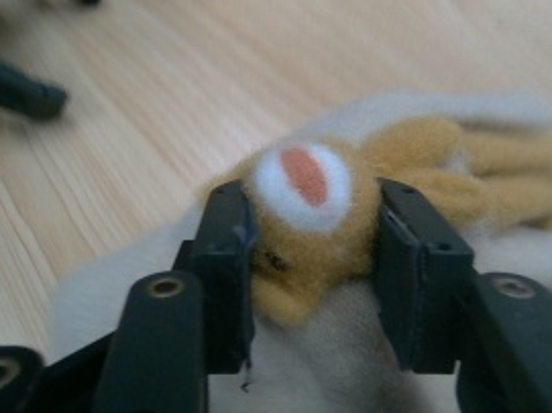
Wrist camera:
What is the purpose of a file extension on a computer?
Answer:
A file extension indicates the format of a file, which helps the operating system determine which program should open it.
What distance is the orange-and-white soft toy at (333, 222) from the camera at? Roughly is fine.
Answer:
97 millimetres
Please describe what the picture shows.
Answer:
The picture shows a dark robotic gripper with its jaws around the head of a small golden-brown plush toy, which lies on a pale grey cloth over a light wood-grain surface.
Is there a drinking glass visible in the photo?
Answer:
No, there is no drinking glass visible in the photo.
